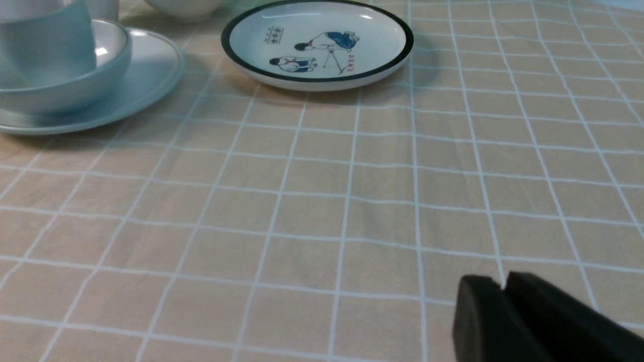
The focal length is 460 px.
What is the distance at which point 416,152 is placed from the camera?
36.4 cm

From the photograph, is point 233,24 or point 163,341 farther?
point 233,24

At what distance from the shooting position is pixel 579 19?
0.549 meters

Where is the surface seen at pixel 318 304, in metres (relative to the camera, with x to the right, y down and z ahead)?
(-0.007, 0.066, 0.262)

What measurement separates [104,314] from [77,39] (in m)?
0.221

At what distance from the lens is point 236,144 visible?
368mm

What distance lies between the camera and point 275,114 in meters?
0.400

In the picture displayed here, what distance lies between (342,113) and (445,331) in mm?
216

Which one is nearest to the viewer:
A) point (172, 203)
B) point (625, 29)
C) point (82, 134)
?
point (172, 203)

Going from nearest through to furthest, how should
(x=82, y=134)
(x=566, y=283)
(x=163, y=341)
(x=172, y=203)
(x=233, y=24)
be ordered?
(x=163, y=341), (x=566, y=283), (x=172, y=203), (x=82, y=134), (x=233, y=24)

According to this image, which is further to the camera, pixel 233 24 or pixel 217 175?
pixel 233 24

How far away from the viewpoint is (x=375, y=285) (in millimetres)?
272

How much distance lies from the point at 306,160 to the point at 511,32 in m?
0.319

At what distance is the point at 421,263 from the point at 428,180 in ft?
0.259

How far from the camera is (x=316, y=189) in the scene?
33.1 cm

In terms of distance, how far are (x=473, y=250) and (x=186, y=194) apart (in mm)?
199

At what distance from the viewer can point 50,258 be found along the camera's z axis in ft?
0.924

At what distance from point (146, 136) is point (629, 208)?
0.367 m

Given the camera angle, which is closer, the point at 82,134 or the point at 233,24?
the point at 82,134

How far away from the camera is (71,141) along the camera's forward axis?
0.367m

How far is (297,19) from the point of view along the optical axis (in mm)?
519

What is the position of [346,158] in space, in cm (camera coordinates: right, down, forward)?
(1.2, -2.5, 35.8)

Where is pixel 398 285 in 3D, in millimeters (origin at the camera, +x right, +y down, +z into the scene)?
(40, 57, 272)
